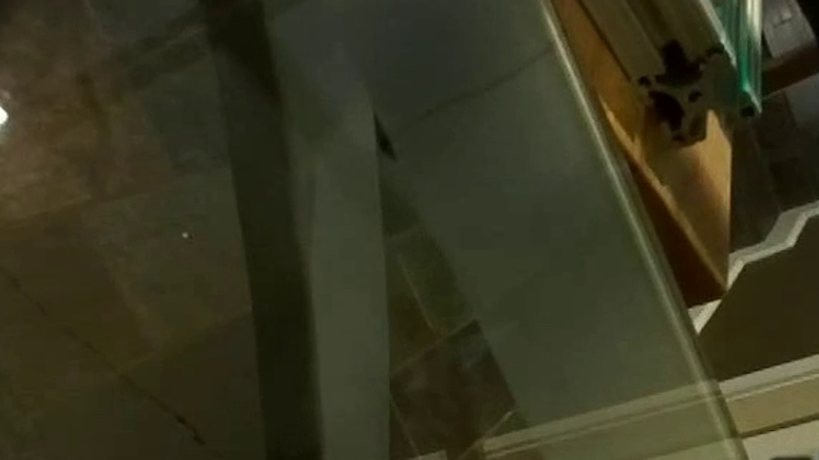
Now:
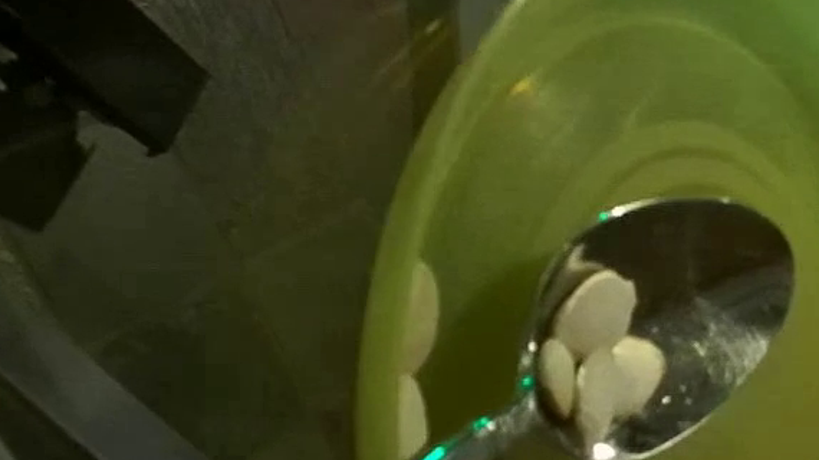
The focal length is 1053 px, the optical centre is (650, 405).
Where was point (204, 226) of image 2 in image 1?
out of view
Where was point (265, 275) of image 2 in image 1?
out of view
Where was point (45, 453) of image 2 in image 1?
out of view
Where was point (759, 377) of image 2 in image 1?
out of view
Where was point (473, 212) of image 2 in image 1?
out of view
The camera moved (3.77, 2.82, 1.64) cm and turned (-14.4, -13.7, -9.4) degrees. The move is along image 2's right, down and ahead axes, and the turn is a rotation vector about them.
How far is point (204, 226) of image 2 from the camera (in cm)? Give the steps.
In image 1: out of view, so can't triangulate
Depth by eye ≈ 90.8 cm
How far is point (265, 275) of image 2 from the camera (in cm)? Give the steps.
In image 1: out of view, so can't triangulate
Depth by eye ≈ 95.5 cm
